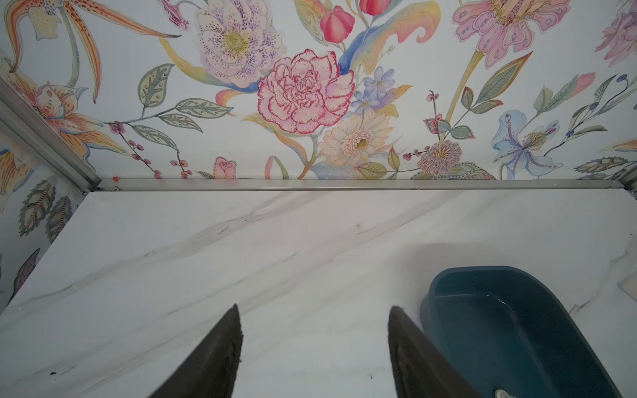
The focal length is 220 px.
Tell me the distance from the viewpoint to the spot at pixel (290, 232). 39.2 centimeters
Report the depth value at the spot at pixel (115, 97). 34.9 centimeters
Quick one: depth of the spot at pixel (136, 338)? 28.9 centimeters
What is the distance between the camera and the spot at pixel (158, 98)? 35.5 centimeters
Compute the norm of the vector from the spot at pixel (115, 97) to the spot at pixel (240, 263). 31.1 centimeters
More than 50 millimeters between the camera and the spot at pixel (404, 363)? yep
